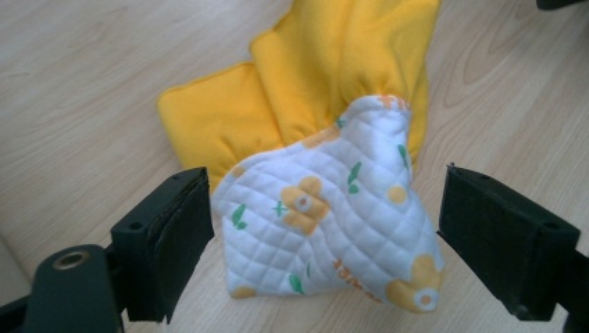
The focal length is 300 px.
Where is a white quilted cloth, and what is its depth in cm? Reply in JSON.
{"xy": [328, 231], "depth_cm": 14.6}
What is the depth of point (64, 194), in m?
0.20
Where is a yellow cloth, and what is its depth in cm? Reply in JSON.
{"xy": [341, 53], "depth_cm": 14.0}
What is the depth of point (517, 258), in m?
0.07
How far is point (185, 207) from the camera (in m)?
0.08
